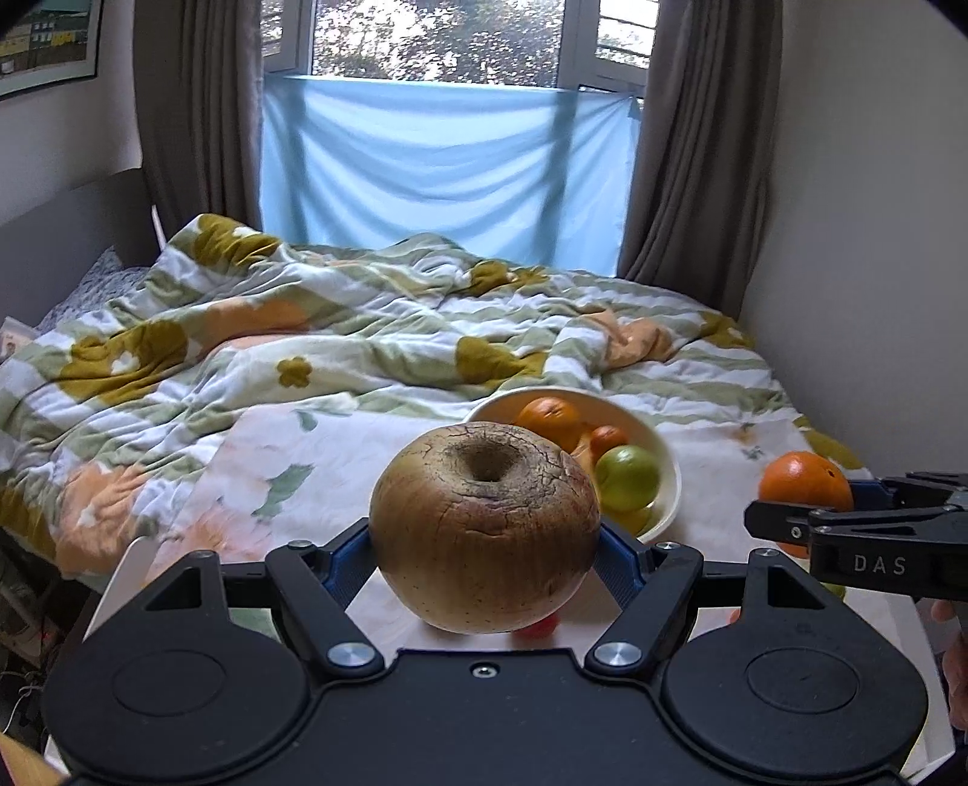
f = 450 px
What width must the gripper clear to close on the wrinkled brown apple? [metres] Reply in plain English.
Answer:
0.064 m, roughly.
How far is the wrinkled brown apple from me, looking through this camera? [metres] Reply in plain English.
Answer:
About 0.106 m from the camera.
